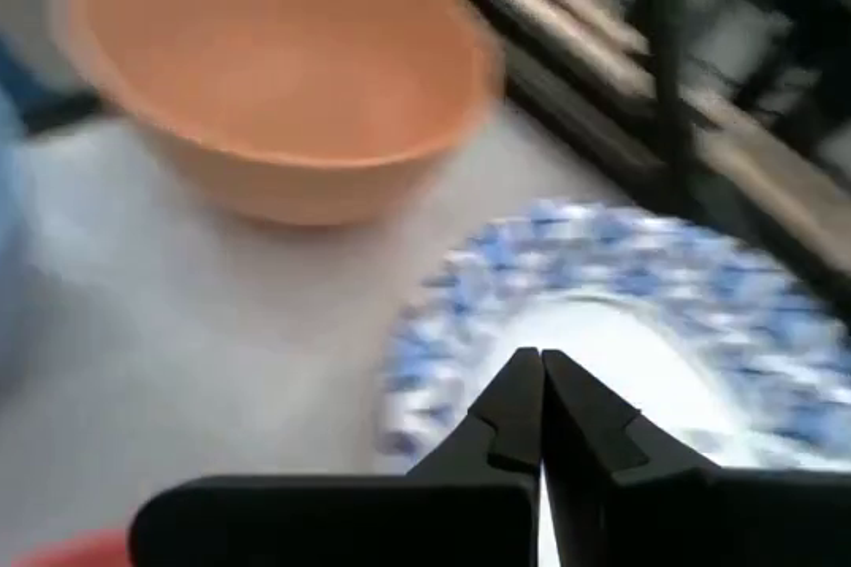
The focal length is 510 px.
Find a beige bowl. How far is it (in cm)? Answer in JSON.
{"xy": [306, 98], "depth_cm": 25.3}
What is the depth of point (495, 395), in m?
0.081
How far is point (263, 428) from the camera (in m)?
0.189
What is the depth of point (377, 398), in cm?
20.8
